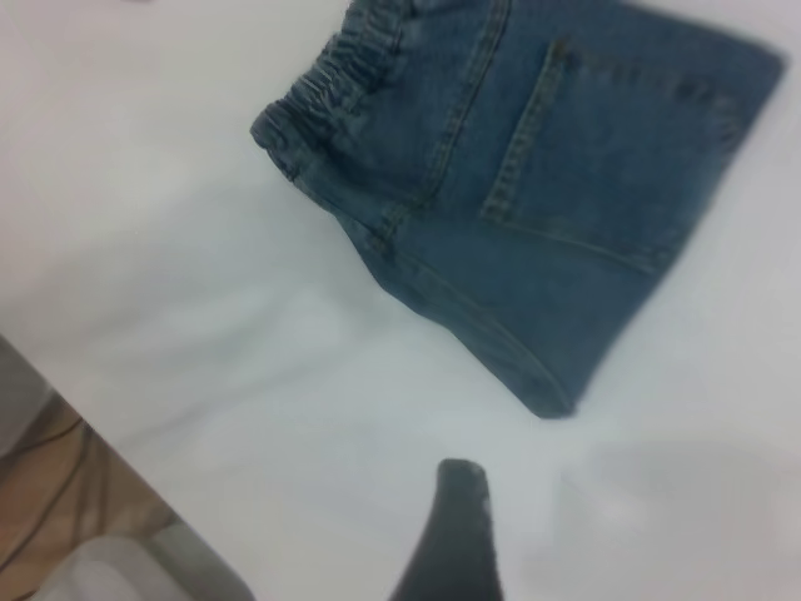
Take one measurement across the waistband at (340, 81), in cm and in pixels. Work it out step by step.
Physical size ≈ 4.2 cm
Edges: (316, 61), (361, 99)
Size in pixels = √((361 - 316)² + (99 - 61)²) = 59 px
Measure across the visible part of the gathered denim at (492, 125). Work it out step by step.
Physical size ≈ 26.1 cm
Edges: (343, 25), (680, 251)
Size in pixels = √((680 - 343)² + (251 - 25)²) = 406 px
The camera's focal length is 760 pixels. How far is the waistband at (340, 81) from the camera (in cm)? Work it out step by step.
Depth = focal length × physical size / size in pixels = 760 × 4.2 / 59 = 54.1 cm
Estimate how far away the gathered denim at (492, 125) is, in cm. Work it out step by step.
Depth = focal length × physical size / size in pixels = 760 × 26.1 / 406 = 48.9 cm
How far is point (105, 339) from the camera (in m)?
0.542
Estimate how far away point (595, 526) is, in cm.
45.4
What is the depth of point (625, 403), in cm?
46.0
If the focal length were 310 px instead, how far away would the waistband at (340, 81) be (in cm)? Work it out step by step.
Depth = focal length × physical size / size in pixels = 310 × 4.2 / 59 = 22.1 cm
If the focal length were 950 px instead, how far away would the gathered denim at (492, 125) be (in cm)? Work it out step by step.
Depth = focal length × physical size / size in pixels = 950 × 26.1 / 406 = 61.1 cm
